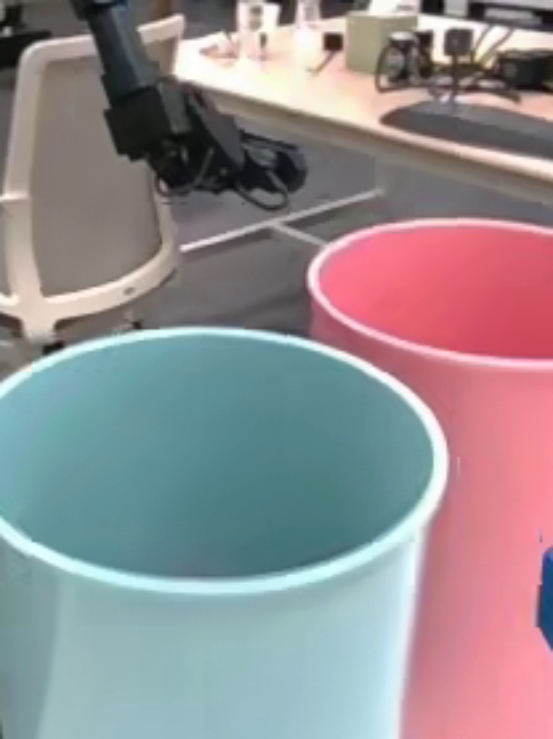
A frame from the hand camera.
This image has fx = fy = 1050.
Along the optical axis, the pink bin located at [519, 501] lies beyond the light blue bin located at [200, 687] by 14 cm.
From the lens, the spot at [498, 684] is about 50 cm away.
The distance between the lens and the spot at [400, 245] is 55 cm.
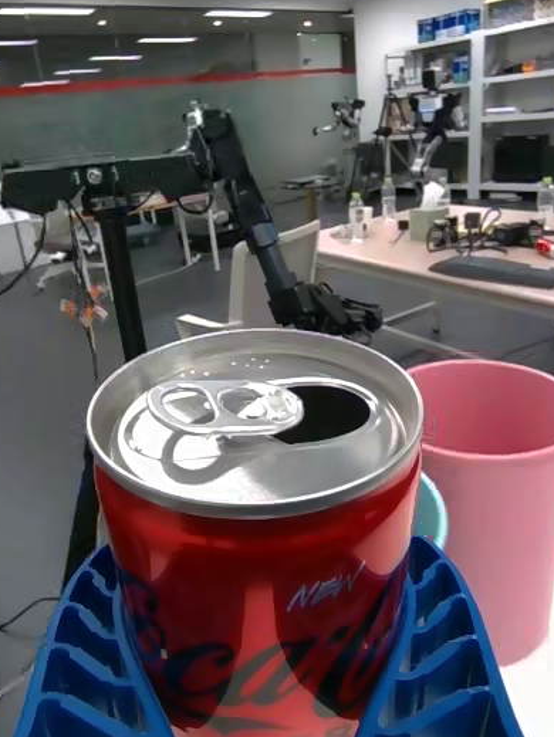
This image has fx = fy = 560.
Along the optical axis, the spot at [252, 129] lies beyond the spot at [551, 244] by 519 cm.
From the lens, the spot at [473, 264] is about 185 cm away.
The distance between the lens and the pink bin located at [496, 496] is 40 cm.
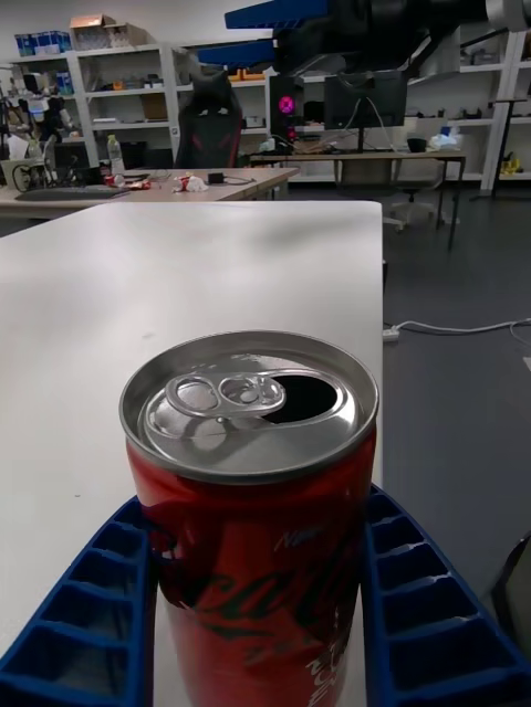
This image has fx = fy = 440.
Along the optical axis, the spot at [133, 72] lies beyond the spot at [430, 378] by 439 cm.
From the lens, the spot at [437, 64] is about 53 cm away.
The distance between the lens and the spot at [284, 656] is 10 cm.
